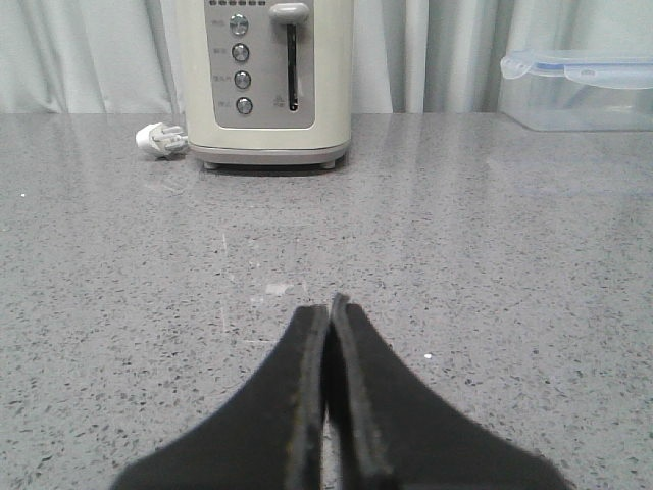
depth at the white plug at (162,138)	19 inches
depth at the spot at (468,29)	26 inches
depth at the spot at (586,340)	9 inches
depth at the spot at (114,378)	9 inches
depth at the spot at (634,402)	8 inches
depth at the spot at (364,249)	13 inches
